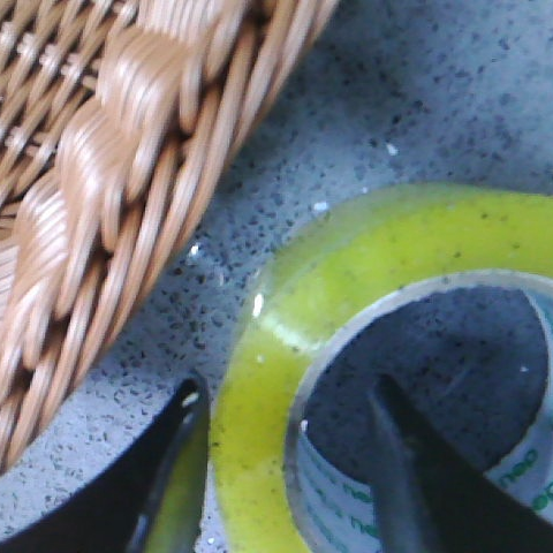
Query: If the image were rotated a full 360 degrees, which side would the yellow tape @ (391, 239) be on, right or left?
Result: right
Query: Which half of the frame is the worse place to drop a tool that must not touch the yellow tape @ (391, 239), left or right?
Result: right
